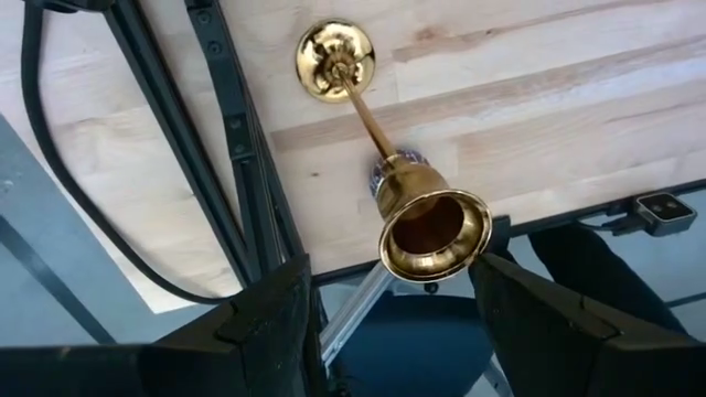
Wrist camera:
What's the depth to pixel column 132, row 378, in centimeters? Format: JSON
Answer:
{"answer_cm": 3.6}
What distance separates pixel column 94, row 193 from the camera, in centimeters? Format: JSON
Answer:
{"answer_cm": 32.3}
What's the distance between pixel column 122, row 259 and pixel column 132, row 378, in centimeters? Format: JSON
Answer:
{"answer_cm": 40.5}
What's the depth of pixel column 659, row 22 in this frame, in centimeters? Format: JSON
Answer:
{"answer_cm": 33.8}
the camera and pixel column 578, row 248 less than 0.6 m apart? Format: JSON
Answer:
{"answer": false}
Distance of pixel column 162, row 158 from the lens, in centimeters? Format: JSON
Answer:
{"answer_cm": 31.1}
